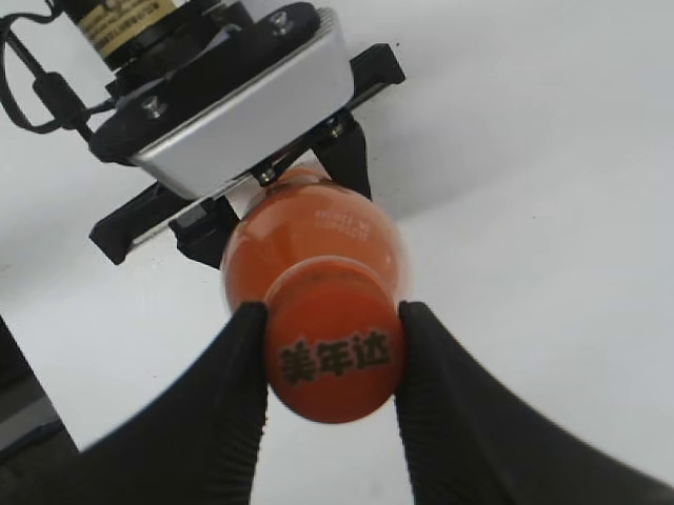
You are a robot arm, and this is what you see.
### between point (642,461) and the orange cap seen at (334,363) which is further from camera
Point (642,461)

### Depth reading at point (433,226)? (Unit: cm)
34.3 cm

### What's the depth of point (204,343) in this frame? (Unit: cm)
34.9 cm

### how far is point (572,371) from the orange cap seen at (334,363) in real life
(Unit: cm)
32.2 cm

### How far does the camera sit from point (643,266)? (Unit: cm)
35.6 cm

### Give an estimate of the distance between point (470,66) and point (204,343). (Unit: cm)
25.0 cm

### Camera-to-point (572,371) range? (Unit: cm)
36.7 cm

